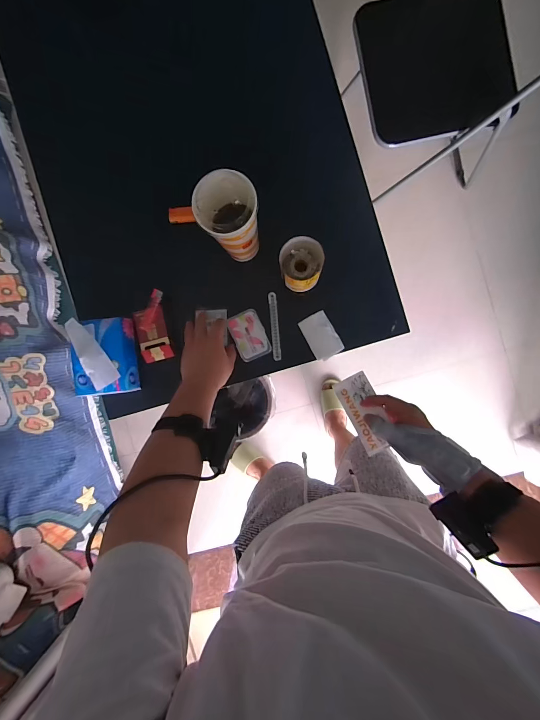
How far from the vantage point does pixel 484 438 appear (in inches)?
51.52

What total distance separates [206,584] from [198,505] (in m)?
0.386

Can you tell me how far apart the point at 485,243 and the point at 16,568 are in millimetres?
1912

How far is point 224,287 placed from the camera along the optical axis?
0.864 meters

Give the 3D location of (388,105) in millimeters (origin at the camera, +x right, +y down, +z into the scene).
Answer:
(374, -802, 997)

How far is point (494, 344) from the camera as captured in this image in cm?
122.7

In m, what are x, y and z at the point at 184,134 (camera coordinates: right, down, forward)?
(-0.198, -0.528, 0.738)

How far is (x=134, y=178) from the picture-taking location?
0.723 metres

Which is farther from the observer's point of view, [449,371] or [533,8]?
[449,371]

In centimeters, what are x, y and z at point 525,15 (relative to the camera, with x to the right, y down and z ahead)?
(59.3, -79.8, 73.3)

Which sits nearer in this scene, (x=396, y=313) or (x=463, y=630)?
(x=463, y=630)

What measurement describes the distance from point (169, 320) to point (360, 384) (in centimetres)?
54.8

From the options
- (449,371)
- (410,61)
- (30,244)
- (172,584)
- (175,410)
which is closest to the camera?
(172,584)

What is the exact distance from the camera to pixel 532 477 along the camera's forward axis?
1.187m

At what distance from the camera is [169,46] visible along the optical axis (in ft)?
2.150

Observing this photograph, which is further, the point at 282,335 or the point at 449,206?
the point at 449,206

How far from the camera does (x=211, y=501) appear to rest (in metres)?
1.258

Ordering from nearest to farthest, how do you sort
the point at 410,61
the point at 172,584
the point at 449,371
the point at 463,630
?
the point at 463,630 < the point at 172,584 < the point at 410,61 < the point at 449,371

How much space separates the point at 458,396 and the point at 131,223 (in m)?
1.329

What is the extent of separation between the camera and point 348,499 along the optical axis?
54.9 cm

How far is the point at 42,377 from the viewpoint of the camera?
1.003 meters

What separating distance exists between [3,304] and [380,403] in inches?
43.57

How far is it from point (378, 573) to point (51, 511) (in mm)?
1076
